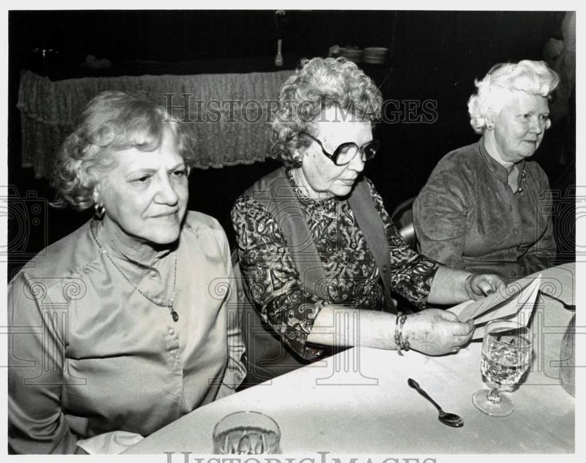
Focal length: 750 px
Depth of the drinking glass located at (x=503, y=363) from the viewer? 4.1 ft
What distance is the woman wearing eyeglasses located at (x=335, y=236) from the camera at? 5.6 ft
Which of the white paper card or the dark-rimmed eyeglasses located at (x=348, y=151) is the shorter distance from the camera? The white paper card
